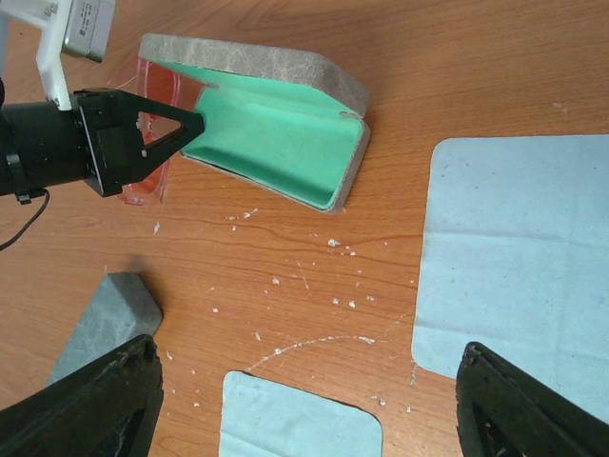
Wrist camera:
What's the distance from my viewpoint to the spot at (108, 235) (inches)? 15.9
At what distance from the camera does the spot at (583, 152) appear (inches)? 7.4
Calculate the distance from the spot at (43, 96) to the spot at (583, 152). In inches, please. 24.5
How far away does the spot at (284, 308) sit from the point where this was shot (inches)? 10.9
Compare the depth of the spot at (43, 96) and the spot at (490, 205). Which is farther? spot at (43, 96)
